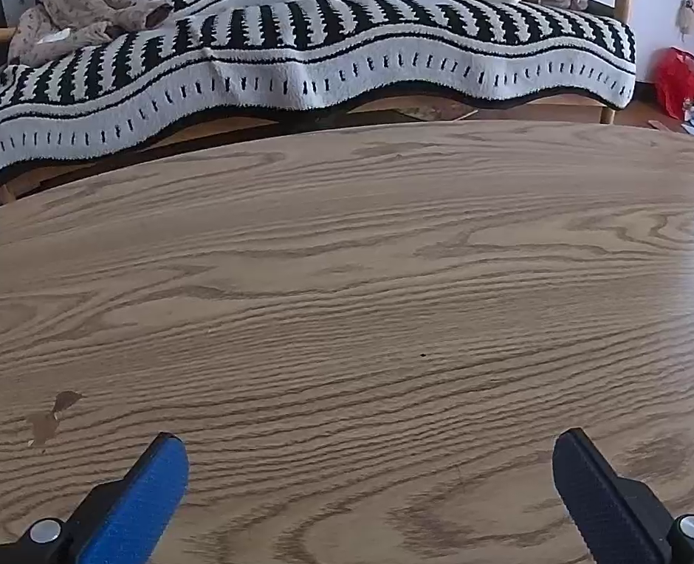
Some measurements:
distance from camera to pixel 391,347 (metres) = 0.239
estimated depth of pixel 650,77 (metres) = 1.777
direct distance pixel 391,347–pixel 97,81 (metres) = 0.863
